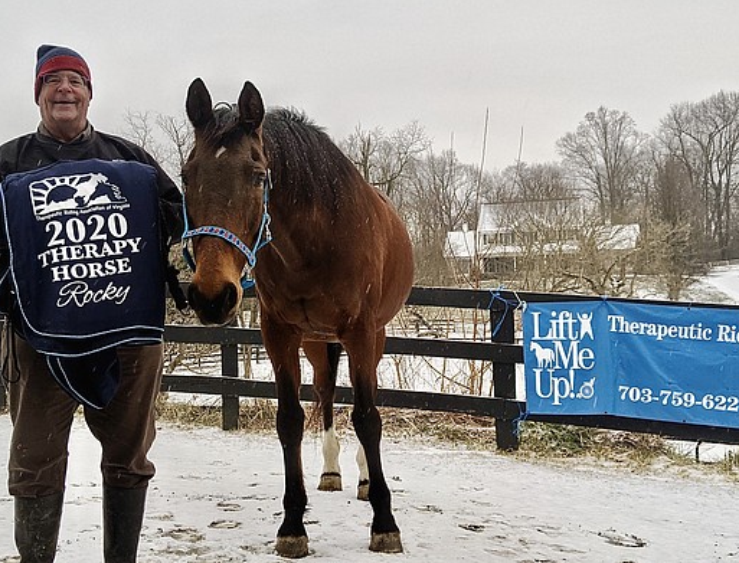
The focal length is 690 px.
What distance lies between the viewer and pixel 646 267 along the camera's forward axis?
57.4 feet

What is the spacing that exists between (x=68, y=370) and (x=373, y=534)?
156 cm

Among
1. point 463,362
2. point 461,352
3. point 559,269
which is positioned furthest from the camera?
point 559,269

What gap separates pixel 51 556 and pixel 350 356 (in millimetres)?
1504

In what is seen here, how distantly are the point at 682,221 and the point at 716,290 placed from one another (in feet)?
21.8

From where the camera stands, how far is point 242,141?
104 inches

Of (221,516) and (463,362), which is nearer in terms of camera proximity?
(221,516)

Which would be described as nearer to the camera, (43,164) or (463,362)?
(43,164)

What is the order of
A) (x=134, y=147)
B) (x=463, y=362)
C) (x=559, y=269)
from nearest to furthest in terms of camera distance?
(x=134, y=147)
(x=463, y=362)
(x=559, y=269)

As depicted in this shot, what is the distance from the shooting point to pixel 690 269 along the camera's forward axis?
104 feet

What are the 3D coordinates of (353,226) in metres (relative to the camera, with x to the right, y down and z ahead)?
(-0.08, -0.27, 3.37)

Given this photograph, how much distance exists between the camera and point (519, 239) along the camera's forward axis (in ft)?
42.0

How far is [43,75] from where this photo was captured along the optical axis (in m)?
2.51

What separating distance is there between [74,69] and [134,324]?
0.97 meters

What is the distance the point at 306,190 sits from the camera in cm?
316

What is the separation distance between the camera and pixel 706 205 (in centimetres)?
4654

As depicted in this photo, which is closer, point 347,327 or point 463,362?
point 347,327

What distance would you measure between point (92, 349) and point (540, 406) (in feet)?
13.6

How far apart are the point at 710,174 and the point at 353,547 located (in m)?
51.6

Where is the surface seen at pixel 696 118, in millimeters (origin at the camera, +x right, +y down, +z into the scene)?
(23640, -11755, 49070)

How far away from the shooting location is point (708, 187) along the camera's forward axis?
156 ft

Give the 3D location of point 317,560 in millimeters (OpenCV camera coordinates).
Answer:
(-223, 1205, 2928)

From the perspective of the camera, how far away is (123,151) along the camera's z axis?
2.71 meters
